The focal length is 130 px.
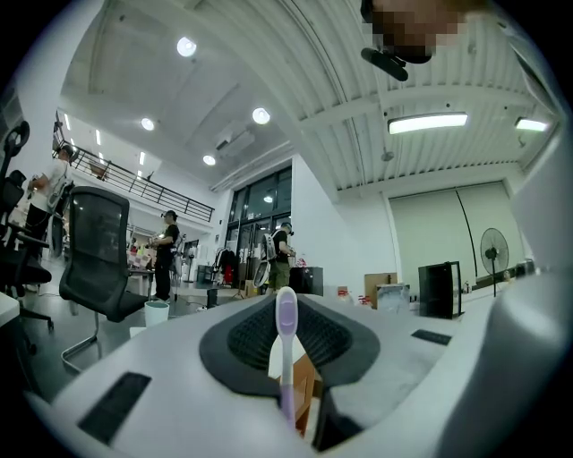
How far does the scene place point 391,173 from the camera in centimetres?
223.1

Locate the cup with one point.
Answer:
(157, 312)

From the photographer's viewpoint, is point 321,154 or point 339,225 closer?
point 321,154

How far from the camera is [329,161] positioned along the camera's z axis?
220.1 centimetres

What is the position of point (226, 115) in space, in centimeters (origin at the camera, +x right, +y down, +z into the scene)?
(-204.1, -396.5, 365.6)

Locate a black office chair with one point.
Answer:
[99,260]

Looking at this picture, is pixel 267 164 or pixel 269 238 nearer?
pixel 269 238

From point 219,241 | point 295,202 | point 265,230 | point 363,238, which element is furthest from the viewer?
point 219,241

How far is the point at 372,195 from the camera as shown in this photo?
2.664 metres

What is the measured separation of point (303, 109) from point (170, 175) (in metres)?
6.174

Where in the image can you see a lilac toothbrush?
[285,359]

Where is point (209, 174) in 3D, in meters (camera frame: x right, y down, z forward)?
(-3.841, -2.789, 6.069)

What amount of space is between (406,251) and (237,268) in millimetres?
4930

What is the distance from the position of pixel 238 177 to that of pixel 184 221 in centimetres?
303.1

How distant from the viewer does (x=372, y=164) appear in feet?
6.783

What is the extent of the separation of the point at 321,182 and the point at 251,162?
144.37 inches

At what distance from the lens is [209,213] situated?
6.190m

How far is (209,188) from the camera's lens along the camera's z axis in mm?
6194

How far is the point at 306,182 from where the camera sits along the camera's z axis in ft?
12.358

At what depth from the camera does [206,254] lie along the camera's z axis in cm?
565.0
